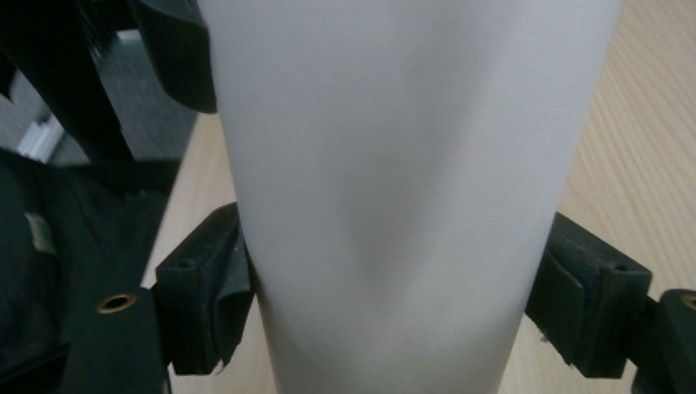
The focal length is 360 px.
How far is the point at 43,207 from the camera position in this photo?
0.957 feet

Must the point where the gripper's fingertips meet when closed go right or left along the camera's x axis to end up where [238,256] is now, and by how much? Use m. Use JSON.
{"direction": "left", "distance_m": 0.032}

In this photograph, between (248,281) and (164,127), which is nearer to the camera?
(248,281)

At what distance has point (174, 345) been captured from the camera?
6.7 cm

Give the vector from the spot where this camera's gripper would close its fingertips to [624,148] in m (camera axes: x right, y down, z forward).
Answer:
(0.184, -0.040, 0.134)

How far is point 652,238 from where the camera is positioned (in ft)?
0.700

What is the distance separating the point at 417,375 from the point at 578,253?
0.131 ft

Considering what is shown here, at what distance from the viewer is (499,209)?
0.188 feet

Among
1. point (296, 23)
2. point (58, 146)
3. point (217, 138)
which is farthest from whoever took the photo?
point (58, 146)

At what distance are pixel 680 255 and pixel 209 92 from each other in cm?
26.8

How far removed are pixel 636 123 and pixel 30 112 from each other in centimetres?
134.3

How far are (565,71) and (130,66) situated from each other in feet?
4.566

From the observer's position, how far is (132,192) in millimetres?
414

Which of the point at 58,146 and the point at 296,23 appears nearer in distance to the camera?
the point at 296,23

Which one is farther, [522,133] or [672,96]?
[672,96]

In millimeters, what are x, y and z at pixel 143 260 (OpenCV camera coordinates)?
(-164, 51, 285)

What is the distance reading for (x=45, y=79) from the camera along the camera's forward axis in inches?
14.19

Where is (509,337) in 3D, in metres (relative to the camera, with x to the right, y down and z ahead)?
(0.036, 0.031, 0.079)

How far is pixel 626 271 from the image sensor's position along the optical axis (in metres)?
0.063

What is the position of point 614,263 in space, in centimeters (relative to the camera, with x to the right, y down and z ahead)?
(4.9, 1.2, 6.5)

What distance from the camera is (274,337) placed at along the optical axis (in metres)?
0.079

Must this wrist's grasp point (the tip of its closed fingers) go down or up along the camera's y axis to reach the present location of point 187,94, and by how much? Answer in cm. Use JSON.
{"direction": "up", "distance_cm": 2.9}

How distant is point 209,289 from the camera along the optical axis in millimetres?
66

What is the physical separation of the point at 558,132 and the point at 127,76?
1363mm

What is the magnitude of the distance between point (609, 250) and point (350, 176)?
0.183 ft

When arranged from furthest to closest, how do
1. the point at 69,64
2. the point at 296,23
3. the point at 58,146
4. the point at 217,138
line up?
1. the point at 58,146
2. the point at 69,64
3. the point at 217,138
4. the point at 296,23

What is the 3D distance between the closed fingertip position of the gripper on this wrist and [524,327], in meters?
0.128
